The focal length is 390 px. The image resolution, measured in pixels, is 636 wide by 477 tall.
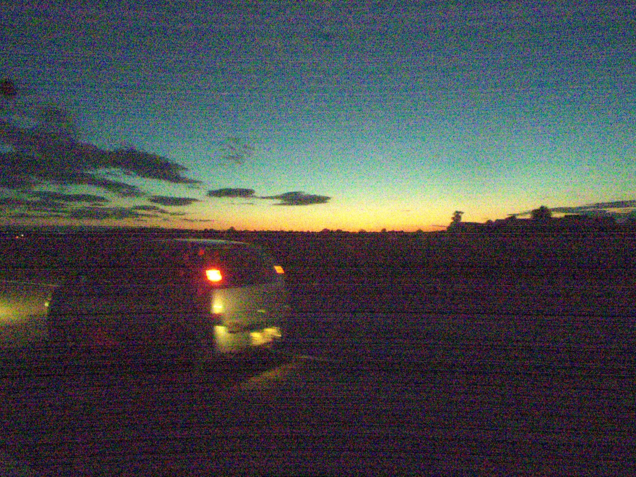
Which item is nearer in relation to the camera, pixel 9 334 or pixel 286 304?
pixel 286 304

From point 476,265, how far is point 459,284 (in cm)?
404

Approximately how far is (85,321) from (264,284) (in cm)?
315

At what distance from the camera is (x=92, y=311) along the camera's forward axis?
5.21 meters

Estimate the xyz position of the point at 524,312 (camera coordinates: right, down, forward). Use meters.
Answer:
(4.96, 1.71, 9.56)

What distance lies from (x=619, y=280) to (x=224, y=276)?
41.5ft

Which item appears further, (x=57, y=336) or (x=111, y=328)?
(x=57, y=336)

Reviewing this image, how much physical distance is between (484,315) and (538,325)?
1293 millimetres

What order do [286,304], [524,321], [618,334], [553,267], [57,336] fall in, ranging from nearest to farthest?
1. [286,304]
2. [57,336]
3. [618,334]
4. [524,321]
5. [553,267]

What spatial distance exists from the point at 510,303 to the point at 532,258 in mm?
6512

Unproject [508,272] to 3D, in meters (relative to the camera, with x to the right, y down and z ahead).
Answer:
(7.52, 1.29, 15.76)

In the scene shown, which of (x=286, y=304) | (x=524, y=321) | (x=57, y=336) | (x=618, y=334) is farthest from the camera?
(x=524, y=321)

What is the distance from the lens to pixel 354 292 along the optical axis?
13513 millimetres

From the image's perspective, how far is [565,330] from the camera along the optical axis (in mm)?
7393

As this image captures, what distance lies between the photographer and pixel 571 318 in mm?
8724

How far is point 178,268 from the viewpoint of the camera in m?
4.60

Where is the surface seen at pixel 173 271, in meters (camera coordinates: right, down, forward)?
(-1.72, 0.38, 4.56)

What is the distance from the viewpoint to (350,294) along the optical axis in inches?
508

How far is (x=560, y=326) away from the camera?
7.82m

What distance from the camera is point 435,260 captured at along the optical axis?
1638 centimetres

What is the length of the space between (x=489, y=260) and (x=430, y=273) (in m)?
3.78

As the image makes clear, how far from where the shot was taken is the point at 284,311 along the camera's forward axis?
12.5 ft

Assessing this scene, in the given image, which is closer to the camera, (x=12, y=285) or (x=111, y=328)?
(x=111, y=328)
